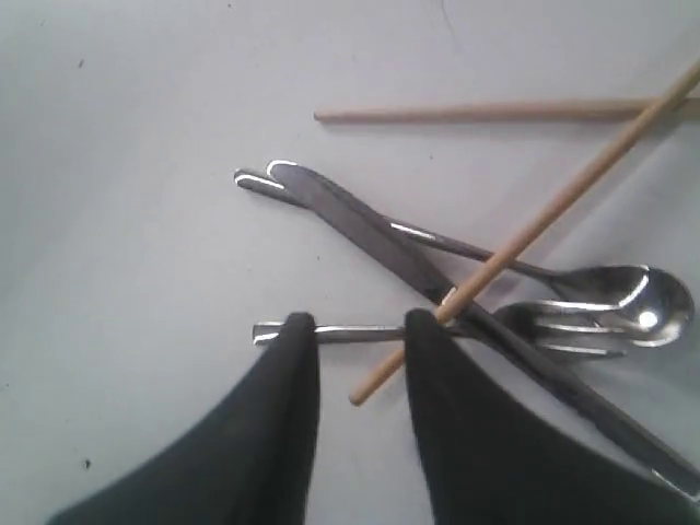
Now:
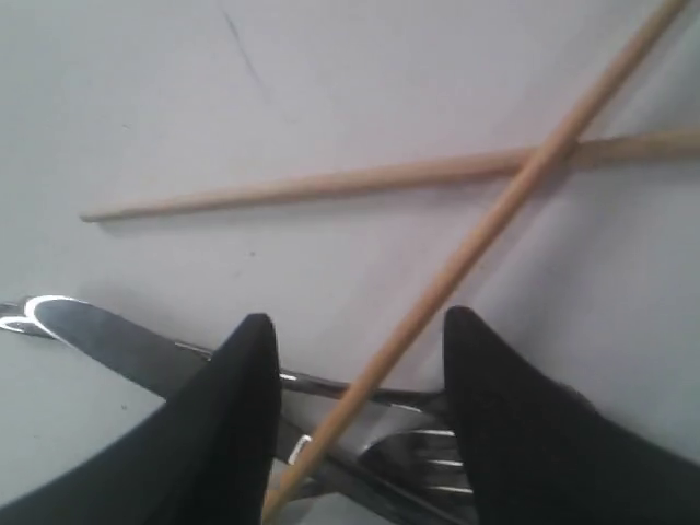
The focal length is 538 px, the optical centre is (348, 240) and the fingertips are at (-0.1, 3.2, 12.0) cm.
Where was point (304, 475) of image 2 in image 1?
[450, 315]
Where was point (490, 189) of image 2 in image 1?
[617, 130]
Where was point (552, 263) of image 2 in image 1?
[657, 189]
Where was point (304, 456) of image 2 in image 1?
[452, 301]
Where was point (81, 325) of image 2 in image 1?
[303, 184]
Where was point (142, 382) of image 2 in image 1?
[344, 233]
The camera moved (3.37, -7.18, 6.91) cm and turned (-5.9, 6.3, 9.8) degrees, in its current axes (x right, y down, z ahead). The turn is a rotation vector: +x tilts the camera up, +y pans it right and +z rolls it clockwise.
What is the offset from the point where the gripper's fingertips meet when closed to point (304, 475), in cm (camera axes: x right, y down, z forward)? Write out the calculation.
Same point in image 1: (450, 315)
Lens distortion: small
Without the rotation = (450, 315) rotated by (5.9, -6.3, -9.8) degrees = (396, 246)
Parallax in y = 246 - 475 = -229 px
Pixels from centre = 246 - 240 = 6 px
Depth = (focal length * move down - pixels from centre * move ahead) / parallax = (538 * (-7.18) - 6 * 6.91) / (-229) = (-3862.84 - 41.46) / (-229) = -3904.3 / (-229) = 17.0 cm
Right of the camera = (x - centre x) * depth / focal length = (304 - 348) * 17.0 / 538 = -1.4 cm
Down from the camera = (y - centre y) * depth / focal length = (475 - 240) * 17.0 / 538 = 7.4 cm
From the fingertips = (right, down, depth) - fingertips = (-1.4, 7.4, 17.0) - (-0.1, 3.2, 12.0) = (-1.3, 4.2, 5.0) cm
Is that point where the fingertips would close? no
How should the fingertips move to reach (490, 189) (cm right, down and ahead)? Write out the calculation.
Same point in image 1: (617, 130)
Lens distortion: small
Without the rotation = (617, 130) rotated by (5.9, -6.3, -9.8) degrees = (527, 38)
Parallax in y = 38 - 189 = -151 px
Pixels from centre = 38 - 240 = -202 px
Depth = (focal length * move down - pixels from centre * move ahead) / parallax = (538 * (-7.18) - (-202) * 6.91) / (-151) = (-3862.84 - (-1395.82)) / (-151) = -2467.02 / (-151) = 16.3 cm
Right of the camera = (x - centre x) * depth / focal length = (490 - 348) * 16.3 / 538 = 4.3 cm
Down from the camera = (y - centre y) * depth / focal length = (189 - 240) * 16.3 / 538 = -1.5 cm
From the fingertips = (right, down, depth) - fingertips = (4.3, -1.5, 16.3) - (-0.1, 3.2, 12.0) = (4.4, -4.7, 4.3) cm
Is that point where the fingertips would close? no
